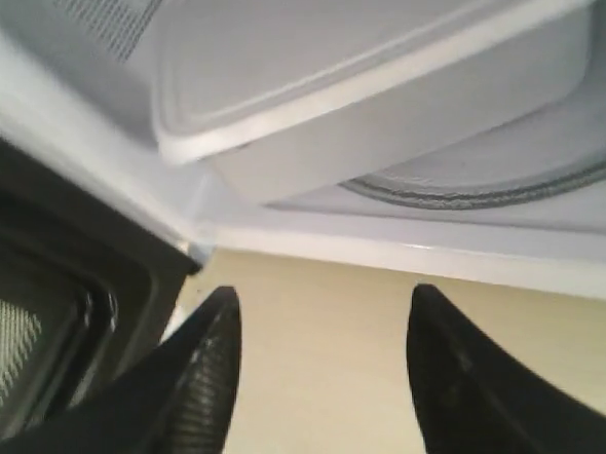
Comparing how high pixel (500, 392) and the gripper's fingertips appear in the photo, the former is lower.
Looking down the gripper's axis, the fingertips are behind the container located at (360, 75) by 8.8 centimetres.
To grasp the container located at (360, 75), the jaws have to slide right.
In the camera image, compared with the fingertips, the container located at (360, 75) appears higher.
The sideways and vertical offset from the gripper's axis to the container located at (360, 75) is 1.4 centimetres to the right and 4.5 centimetres up.
